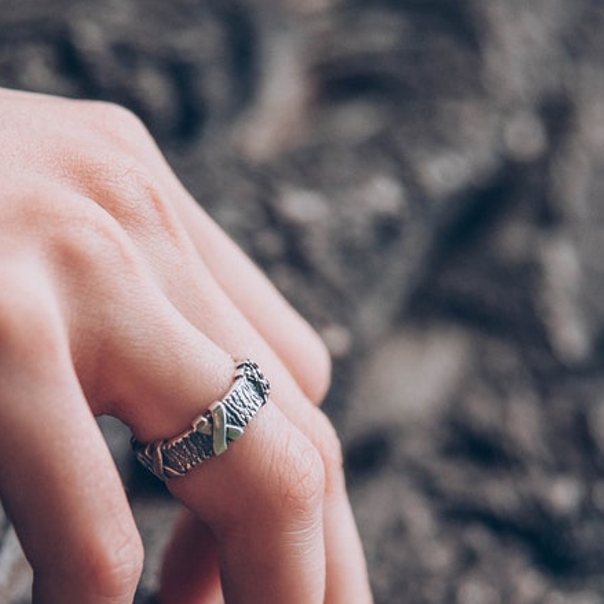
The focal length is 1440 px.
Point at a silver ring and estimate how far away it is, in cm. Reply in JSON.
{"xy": [208, 427], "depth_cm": 18.2}
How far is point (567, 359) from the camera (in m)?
0.27
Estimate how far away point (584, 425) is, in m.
0.26
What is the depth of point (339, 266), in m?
0.26
